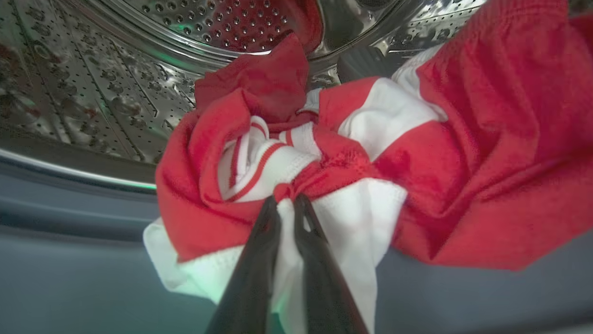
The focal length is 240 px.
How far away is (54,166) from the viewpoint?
0.11 metres

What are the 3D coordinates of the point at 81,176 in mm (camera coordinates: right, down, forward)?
(-113, 5, 118)

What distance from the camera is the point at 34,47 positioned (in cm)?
17.4

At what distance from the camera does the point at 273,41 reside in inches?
12.68

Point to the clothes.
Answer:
[468, 136]

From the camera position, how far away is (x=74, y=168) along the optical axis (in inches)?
4.62

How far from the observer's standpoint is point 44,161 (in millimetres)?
109

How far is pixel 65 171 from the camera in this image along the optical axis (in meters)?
0.11

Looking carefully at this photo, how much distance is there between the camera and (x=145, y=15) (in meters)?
0.26

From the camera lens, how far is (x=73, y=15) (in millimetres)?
209
